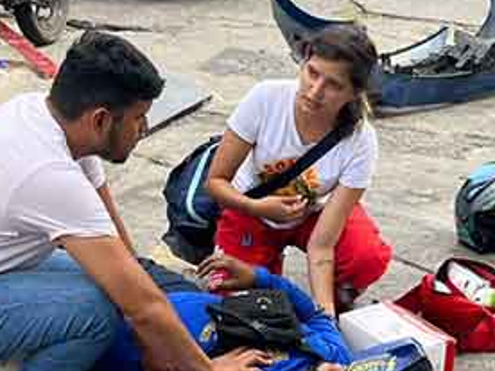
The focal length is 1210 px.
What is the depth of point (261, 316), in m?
3.09
